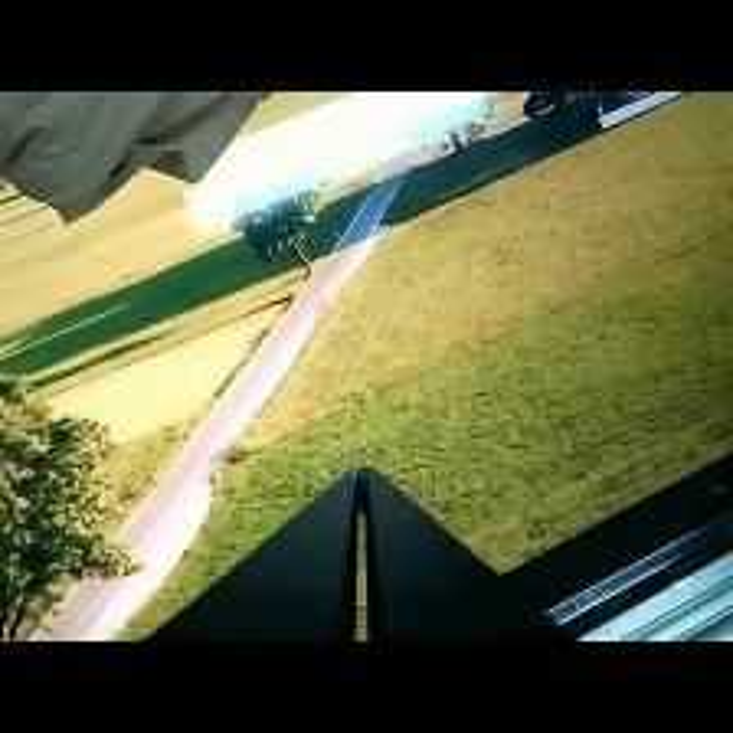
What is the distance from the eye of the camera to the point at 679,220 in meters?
0.572

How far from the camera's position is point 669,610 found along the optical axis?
0.540 m

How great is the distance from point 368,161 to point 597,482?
0.904 ft

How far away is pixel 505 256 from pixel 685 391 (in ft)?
0.523

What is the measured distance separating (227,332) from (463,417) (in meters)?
0.170

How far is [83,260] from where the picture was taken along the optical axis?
525 mm

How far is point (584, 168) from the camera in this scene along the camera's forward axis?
1.871 feet

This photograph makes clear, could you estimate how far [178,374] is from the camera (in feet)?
1.725

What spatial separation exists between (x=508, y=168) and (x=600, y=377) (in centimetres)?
16.3

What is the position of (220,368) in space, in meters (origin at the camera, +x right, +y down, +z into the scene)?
(-0.081, -0.007, 0.528)

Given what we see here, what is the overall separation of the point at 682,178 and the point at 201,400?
1.258 feet

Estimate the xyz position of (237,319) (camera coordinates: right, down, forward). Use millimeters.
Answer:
(-71, -41, 534)

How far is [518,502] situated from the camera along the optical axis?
21.11 inches

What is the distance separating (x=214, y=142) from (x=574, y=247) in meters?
0.266

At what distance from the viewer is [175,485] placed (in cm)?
51.7

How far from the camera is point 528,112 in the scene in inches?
22.48

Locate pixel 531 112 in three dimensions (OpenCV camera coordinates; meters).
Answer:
(0.138, -0.194, 0.571)

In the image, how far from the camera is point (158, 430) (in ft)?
1.708
